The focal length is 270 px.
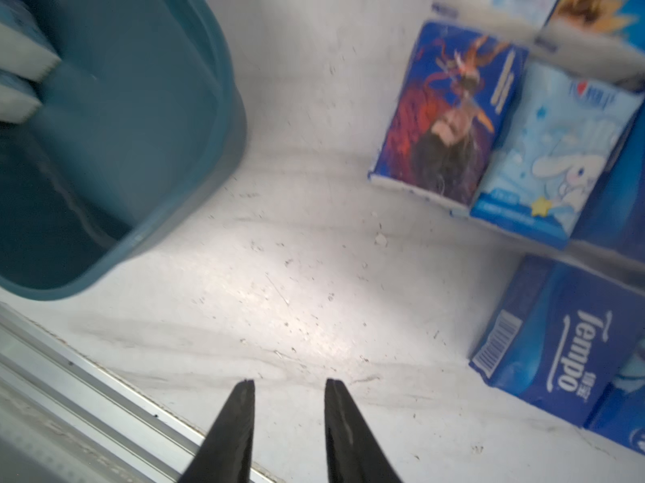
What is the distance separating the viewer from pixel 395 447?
0.638 feet

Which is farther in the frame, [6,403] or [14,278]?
[6,403]

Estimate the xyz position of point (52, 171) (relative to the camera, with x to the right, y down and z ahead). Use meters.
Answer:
(-0.192, -0.047, 0.171)

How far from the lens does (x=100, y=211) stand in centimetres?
17.6

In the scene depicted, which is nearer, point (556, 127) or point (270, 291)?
point (556, 127)

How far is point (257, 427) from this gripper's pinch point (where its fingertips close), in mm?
131

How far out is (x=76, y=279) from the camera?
116 millimetres

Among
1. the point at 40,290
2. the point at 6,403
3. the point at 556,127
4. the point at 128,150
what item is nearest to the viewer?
the point at 40,290

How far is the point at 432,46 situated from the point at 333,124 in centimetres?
6.0

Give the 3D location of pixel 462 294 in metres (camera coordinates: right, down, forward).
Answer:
(0.086, 0.031, 0.183)

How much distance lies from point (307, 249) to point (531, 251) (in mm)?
135

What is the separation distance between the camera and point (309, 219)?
17.8 cm

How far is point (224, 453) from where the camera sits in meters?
0.061

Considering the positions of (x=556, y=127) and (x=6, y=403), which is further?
(x=6, y=403)

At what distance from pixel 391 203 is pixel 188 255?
0.459ft

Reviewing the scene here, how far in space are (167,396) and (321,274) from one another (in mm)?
147

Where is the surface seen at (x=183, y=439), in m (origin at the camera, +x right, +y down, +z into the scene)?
(-0.107, 0.142, 0.196)

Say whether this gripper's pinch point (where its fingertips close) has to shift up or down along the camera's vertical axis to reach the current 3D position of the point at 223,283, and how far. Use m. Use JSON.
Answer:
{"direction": "up", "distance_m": 0.023}

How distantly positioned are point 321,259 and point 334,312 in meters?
0.034

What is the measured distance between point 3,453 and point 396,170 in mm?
374

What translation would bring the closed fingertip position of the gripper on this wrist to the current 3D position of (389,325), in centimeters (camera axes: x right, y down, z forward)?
(5.4, 0.1, 9.1)

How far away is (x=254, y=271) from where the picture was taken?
182 millimetres

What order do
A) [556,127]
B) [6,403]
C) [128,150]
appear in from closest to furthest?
[556,127] < [128,150] < [6,403]

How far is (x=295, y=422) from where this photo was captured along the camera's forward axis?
0.193 meters

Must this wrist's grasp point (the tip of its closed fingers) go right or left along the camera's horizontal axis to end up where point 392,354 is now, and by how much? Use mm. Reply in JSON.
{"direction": "right", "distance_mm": 57}

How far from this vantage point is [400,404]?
191 mm

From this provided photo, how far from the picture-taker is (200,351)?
189 millimetres
